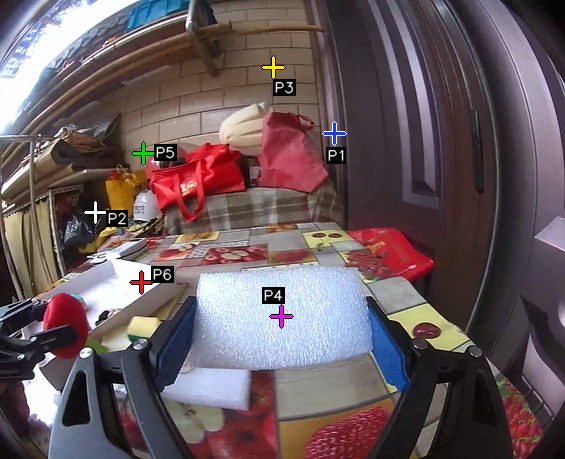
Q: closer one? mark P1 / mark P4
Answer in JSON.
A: {"result": "mark P4"}
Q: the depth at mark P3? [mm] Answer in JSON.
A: {"result_mm": 971}
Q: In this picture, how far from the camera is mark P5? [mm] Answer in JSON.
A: {"result_mm": 1060}
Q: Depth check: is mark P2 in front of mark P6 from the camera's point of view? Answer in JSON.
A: {"result": false}
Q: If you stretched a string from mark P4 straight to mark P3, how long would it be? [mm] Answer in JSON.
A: {"result_mm": 1346}
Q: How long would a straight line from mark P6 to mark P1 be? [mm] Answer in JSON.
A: {"result_mm": 882}
